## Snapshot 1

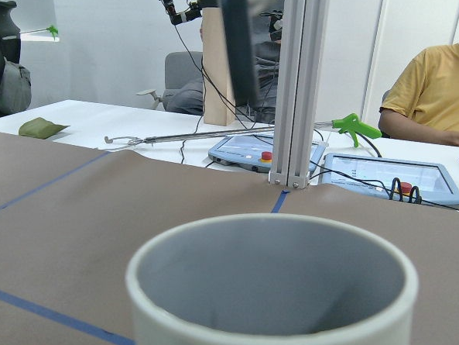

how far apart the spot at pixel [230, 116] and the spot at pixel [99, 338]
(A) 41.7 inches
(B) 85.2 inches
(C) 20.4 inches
(A)
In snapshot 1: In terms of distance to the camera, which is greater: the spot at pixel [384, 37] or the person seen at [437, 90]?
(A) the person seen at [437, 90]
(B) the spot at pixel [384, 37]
(B)
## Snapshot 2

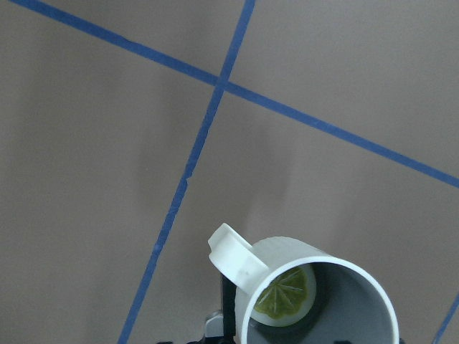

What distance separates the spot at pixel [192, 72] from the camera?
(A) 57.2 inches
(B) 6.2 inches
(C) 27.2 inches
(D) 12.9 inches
(D)
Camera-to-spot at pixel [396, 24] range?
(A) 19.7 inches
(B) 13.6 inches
(B)
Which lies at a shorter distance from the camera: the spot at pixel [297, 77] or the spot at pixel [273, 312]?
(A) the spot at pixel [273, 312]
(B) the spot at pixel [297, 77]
(A)
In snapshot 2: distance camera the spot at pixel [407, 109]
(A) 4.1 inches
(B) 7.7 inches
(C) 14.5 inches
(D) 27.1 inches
(C)
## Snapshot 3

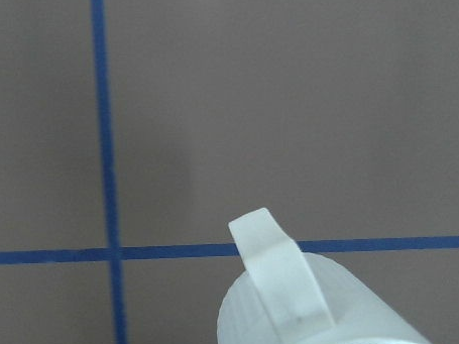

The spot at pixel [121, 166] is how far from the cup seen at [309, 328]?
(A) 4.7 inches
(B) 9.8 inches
(B)
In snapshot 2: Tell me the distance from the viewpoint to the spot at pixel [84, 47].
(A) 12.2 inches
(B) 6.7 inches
(A)
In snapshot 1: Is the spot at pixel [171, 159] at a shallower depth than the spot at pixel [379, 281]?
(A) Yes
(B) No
(B)
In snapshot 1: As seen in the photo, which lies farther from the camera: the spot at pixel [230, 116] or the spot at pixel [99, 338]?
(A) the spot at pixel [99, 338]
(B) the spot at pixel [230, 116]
(B)
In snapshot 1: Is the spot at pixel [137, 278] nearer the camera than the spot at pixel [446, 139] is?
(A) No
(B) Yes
(B)
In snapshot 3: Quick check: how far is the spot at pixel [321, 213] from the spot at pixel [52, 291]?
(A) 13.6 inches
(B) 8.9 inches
(B)
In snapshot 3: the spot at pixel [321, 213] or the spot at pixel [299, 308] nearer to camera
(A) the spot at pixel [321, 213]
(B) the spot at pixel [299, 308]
(B)
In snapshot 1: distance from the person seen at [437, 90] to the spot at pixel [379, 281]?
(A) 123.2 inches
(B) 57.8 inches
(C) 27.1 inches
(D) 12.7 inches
(B)
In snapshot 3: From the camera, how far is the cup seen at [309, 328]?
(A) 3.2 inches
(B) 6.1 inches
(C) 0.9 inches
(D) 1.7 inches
(B)
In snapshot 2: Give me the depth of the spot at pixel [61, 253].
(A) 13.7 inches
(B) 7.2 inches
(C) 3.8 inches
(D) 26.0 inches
(A)
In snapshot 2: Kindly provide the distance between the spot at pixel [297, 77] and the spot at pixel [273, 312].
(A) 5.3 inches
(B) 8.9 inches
(B)
